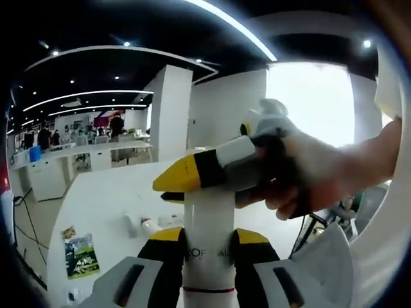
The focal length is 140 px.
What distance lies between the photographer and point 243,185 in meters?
0.12

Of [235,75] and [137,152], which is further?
[137,152]

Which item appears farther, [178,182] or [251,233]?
[178,182]

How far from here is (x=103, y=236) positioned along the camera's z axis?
0.28 m

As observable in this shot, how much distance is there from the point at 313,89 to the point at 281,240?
2416mm

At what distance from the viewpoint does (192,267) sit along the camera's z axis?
3.19 inches

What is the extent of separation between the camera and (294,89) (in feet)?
5.65

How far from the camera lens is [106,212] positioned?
1.310 feet

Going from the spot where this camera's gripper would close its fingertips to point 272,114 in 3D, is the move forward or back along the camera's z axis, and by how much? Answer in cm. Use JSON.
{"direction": "forward", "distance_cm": 2.2}

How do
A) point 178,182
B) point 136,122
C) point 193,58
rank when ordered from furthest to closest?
1. point 136,122
2. point 193,58
3. point 178,182

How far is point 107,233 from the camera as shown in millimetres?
304

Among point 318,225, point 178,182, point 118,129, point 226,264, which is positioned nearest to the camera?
point 226,264

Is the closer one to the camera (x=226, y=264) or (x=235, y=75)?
(x=226, y=264)

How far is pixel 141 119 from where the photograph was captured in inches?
209.15

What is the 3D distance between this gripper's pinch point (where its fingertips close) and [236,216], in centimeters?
40.7

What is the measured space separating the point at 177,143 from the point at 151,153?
63.4 centimetres

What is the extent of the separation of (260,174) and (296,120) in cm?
236.4

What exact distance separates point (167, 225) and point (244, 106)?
8.723 ft

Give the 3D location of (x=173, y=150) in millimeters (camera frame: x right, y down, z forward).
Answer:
(-796, -389, 2848)

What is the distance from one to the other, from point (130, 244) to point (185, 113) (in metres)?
2.87

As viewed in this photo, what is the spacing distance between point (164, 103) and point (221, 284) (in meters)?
2.85

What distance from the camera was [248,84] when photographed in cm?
232.9

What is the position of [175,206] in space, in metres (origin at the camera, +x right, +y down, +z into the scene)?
(-0.141, 0.158, 0.522)

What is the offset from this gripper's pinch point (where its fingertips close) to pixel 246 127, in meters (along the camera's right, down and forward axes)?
(0.050, -0.103, 0.044)

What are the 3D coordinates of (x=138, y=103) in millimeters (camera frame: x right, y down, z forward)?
(-3152, -2755, 4806)

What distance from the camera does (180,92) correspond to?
2.54 meters

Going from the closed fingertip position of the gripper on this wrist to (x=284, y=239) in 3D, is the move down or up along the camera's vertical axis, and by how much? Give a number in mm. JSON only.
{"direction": "down", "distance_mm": 185}
